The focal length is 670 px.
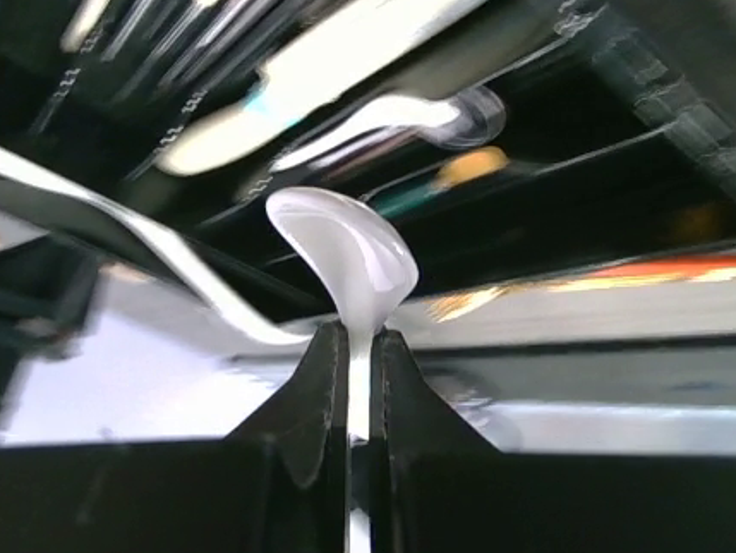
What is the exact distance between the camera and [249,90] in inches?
10.33

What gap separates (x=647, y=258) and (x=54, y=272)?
0.37 metres

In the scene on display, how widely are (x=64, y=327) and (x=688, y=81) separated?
0.41 meters

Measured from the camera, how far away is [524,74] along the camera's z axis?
219 millimetres

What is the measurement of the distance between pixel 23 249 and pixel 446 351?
1.061ft

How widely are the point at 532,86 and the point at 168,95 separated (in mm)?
155

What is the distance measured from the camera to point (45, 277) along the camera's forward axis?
43.4 centimetres

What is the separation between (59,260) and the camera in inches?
17.22

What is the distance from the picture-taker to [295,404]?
3.72 inches

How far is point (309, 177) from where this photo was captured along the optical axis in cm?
30.8

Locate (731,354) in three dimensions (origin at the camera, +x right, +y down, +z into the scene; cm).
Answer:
(22.0, 4.7, 40.3)

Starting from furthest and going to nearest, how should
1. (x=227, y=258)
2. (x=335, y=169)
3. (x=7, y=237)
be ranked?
(x=7, y=237), (x=227, y=258), (x=335, y=169)

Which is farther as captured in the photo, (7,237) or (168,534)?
(7,237)

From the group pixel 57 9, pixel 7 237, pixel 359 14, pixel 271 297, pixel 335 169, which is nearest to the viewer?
pixel 359 14

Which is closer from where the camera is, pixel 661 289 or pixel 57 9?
pixel 57 9

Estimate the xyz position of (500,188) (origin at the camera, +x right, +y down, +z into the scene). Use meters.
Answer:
(0.057, -0.038, 0.289)

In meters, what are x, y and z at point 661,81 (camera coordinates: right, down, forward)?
(0.064, -0.043, 0.143)

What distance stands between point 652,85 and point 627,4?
0.02 meters

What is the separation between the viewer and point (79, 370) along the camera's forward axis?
783 mm

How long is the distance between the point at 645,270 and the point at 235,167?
203 mm

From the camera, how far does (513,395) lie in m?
0.62

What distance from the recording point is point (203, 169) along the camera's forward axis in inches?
12.79

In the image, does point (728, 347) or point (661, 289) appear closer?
point (661, 289)
